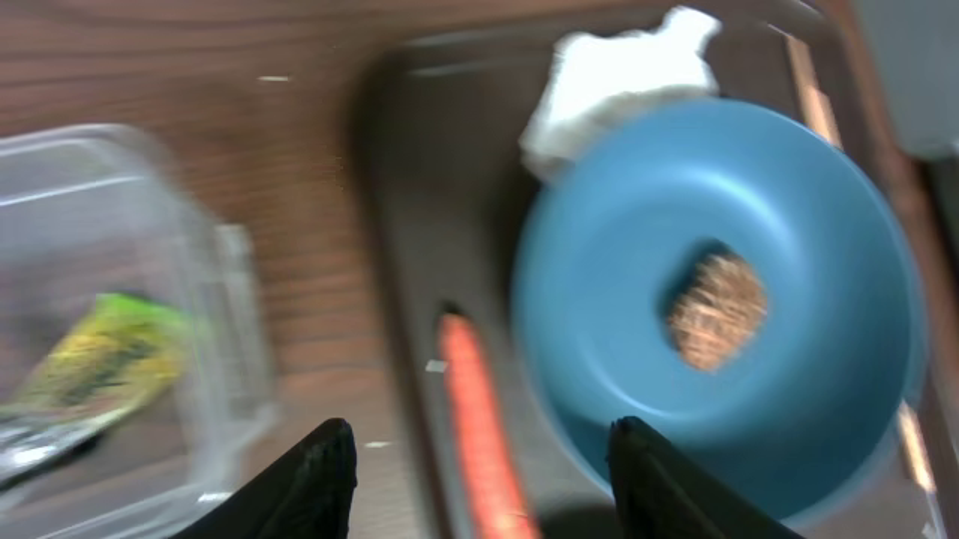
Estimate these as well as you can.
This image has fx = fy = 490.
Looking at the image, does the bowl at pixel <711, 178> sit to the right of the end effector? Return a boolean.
True

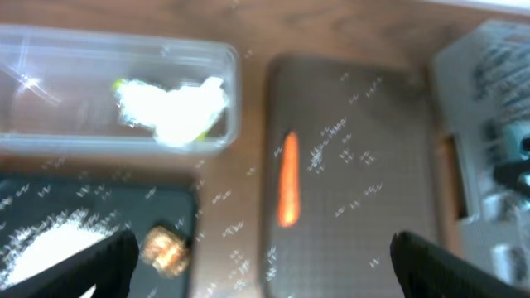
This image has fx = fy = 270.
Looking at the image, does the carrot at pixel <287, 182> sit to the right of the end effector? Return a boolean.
True

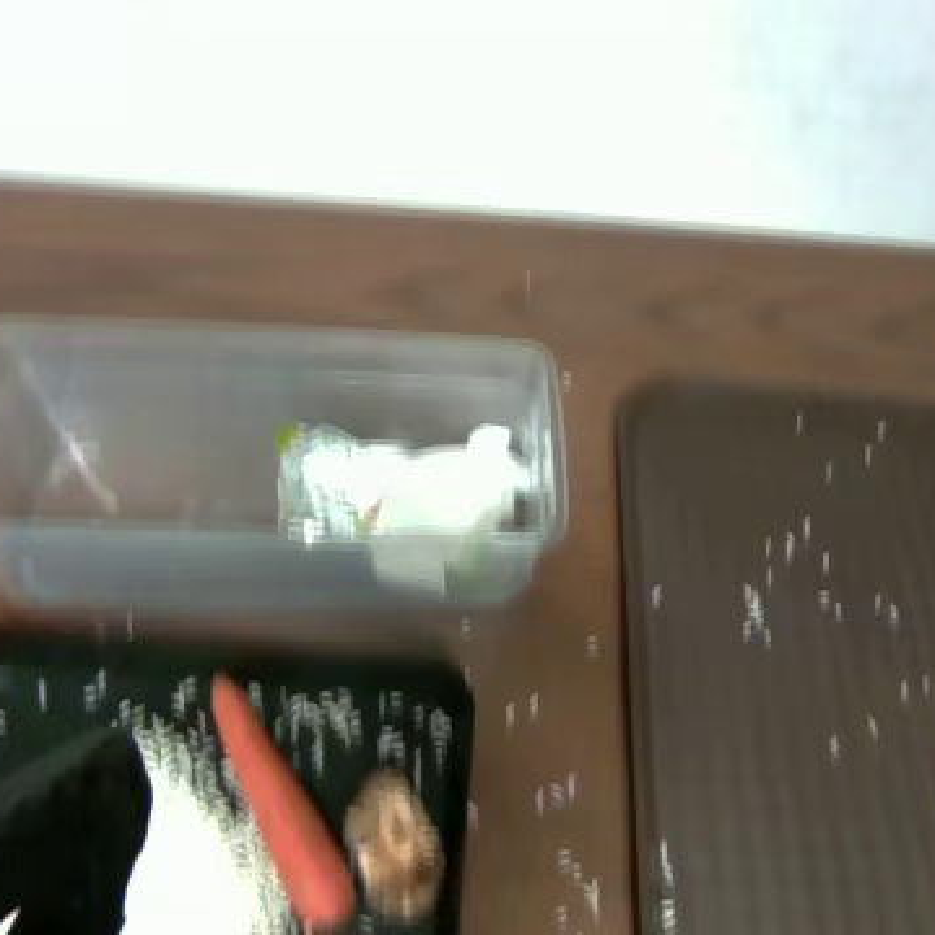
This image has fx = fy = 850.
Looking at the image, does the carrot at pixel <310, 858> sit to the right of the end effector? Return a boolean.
False

